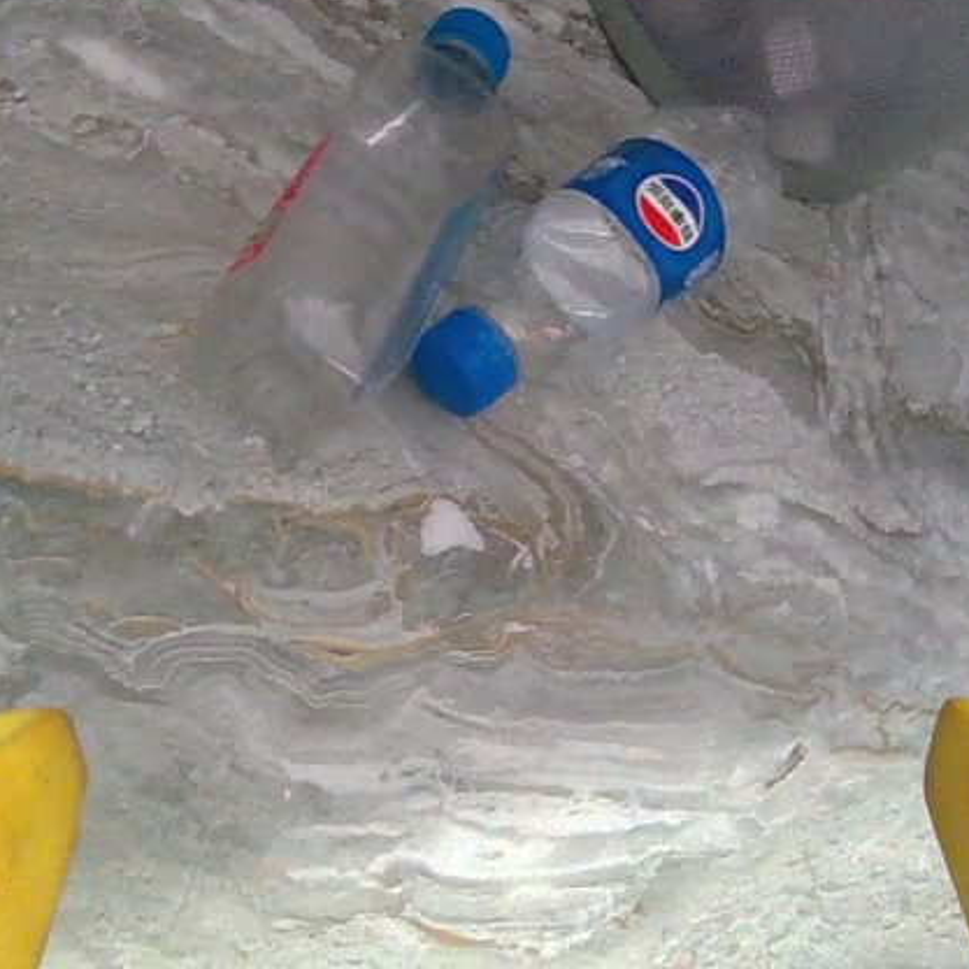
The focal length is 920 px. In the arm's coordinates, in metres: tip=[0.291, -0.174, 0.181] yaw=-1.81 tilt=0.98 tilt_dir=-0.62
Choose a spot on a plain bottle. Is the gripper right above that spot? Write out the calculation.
Plain bottle: pixel (686, 191)
Going straight down, the gripper lands at: (181, 798)
Gap right in the picture ≈ 0.125 m
Gap up in the picture ≈ 0.186 m
Picture right, in the arm's axes = (cos(yaw), sin(yaw)) = (cos(-1.81), sin(-1.81)) = (-0.237, -0.972)
Picture up, in the arm's axes = (-sin(yaw), cos(yaw)) = (0.972, -0.237)
Move = gap right * picture right + gap up * picture up = 0.125 * (-0.237, -0.972) + 0.186 * (0.972, -0.237) = (0.151, -0.166) m
New position = tip + move = (0.291, -0.174) + (0.151, -0.166) = (0.442, -0.340) m
Distance to move = sqrt(0.151^2 + (-0.166)^2) = 0.224 m
Lined up (within 0.02 m)? 0.224 >= 0.02, so no
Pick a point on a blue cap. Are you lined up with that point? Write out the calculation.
Blue cap: pixel (463, 363)
Going straight down, the gripper lands at: (181, 798)
Gap right in the picture ≈ 0.058 m
Gap up in the picture ≈ 0.119 m
Picture right, in the arm's axes = (cos(yaw), sin(yaw)) = (cos(-1.81), sin(-1.81)) = (-0.237, -0.972)
Picture up, in the arm's axes = (-sin(yaw), cos(yaw)) = (0.972, -0.237)
Move = gap right * picture right + gap up * picture up = 0.058 * (-0.237, -0.972) + 0.119 * (0.972, -0.237) = (0.102, -0.085) m
New position = tip + move = (0.291, -0.174) + (0.102, -0.085) = (0.393, -0.259) m
Distance to move = sqrt(0.102^2 + (-0.085)^2) = 0.133 m
Lined up (within 0.02 m)? 0.133 >= 0.02, so no
